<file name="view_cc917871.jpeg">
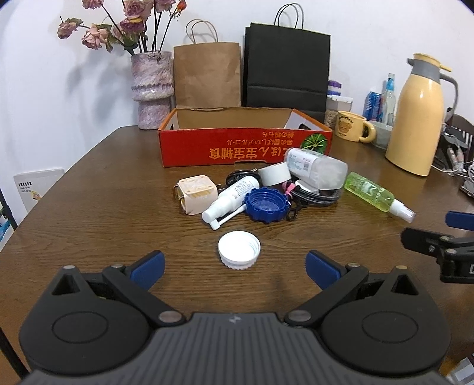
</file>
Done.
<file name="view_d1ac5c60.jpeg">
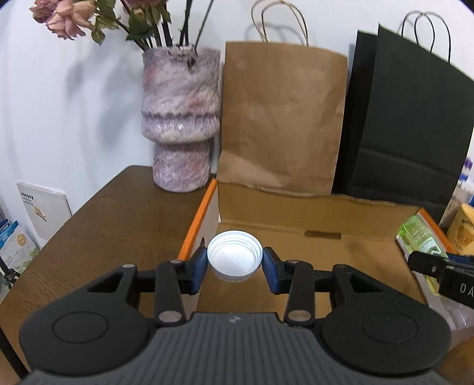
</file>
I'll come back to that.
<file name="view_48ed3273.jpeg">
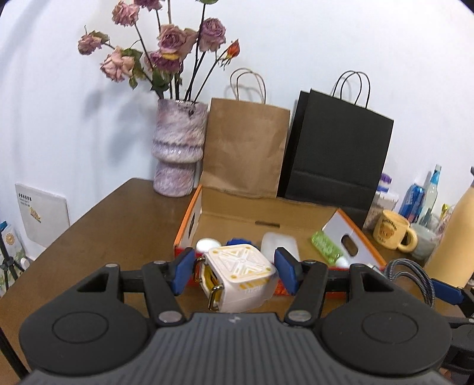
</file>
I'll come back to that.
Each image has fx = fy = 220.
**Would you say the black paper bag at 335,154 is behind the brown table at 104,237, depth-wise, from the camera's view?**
yes

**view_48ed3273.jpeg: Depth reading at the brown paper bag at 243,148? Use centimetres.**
54.2 cm

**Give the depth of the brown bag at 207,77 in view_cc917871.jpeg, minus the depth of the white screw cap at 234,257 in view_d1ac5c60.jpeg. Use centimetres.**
44.5 cm

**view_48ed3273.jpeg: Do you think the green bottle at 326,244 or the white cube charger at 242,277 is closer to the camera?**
the white cube charger

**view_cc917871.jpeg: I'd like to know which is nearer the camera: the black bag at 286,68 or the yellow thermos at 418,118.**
the yellow thermos

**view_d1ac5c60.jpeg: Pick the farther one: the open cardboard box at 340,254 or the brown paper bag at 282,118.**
the brown paper bag

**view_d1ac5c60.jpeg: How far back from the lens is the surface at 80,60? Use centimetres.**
36.3 cm

